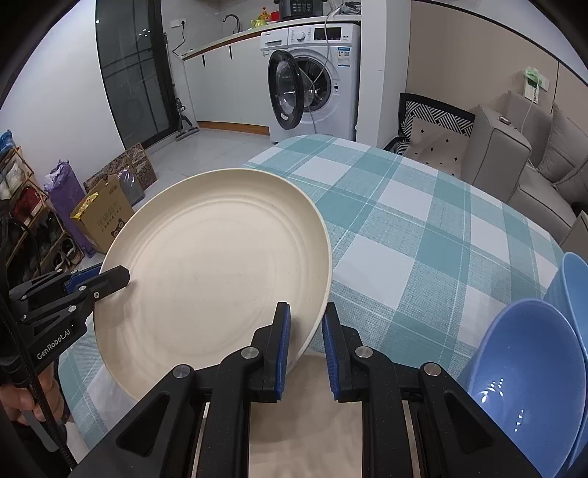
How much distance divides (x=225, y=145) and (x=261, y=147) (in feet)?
1.14

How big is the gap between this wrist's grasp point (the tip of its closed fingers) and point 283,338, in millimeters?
44

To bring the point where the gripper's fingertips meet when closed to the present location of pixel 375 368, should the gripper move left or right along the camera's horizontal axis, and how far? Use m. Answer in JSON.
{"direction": "right", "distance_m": 0.023}

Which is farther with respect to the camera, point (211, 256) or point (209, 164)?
point (209, 164)

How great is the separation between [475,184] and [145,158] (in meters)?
1.88

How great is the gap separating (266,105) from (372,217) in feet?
5.09

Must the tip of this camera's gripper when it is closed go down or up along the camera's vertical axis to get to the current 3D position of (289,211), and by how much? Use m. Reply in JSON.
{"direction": "up", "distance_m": 0.069}

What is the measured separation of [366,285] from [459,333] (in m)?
0.11

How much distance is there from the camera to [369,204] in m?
0.30

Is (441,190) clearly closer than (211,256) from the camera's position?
No

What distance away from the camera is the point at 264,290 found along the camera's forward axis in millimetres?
146

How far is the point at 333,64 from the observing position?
2.729ft

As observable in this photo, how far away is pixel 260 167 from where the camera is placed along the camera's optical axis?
0.38 metres

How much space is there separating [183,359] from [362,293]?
170 mm

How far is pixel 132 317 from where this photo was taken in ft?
0.45

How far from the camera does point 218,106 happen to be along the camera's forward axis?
5.337 feet

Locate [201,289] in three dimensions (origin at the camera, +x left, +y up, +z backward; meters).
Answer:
(0.075, -0.025, -0.151)

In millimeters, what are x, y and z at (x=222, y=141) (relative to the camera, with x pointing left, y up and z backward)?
(691, 945, -1627)

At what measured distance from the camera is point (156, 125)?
160.7 cm

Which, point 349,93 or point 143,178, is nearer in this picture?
point 349,93

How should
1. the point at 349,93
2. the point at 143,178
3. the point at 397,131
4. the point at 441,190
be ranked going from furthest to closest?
the point at 397,131
the point at 143,178
the point at 349,93
the point at 441,190

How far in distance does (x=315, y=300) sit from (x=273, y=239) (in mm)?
62

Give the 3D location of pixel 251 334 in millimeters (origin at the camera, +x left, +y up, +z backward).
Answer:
(32, -49, -129)

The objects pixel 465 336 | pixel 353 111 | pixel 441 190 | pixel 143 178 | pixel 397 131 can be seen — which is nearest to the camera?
pixel 465 336

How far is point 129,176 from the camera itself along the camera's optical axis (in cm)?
105.2

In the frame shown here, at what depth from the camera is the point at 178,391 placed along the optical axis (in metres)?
0.05

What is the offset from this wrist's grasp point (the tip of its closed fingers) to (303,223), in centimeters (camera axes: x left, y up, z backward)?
(0.2, 5.8, -2.8)
